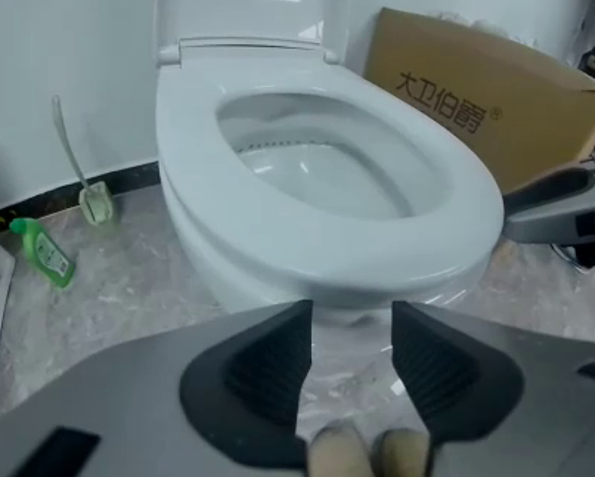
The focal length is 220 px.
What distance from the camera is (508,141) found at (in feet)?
1.17

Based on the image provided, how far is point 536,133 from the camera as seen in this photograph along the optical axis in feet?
0.94

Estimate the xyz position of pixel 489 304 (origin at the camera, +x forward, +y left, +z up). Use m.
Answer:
(0.569, -0.612, -0.252)

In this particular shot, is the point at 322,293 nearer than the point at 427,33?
Yes

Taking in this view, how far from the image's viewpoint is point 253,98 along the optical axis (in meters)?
0.26

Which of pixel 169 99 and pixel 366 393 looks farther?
pixel 366 393

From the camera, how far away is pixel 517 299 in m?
0.57

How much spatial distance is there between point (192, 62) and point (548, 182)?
52.2 centimetres

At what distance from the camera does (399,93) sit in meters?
0.60

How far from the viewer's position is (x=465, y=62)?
362 millimetres

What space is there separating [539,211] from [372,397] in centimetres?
48.2

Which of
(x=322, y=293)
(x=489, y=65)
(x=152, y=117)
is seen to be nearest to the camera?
(x=322, y=293)

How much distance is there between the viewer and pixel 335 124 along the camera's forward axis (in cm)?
34.9

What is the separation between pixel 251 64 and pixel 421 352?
0.45m

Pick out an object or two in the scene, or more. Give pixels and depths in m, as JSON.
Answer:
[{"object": "seat", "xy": [462, 206], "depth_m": 0.127}]

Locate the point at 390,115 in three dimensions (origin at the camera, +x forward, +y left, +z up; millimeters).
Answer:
(226, -109, 148)

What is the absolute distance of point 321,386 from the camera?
0.44m

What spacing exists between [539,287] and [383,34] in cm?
118.9
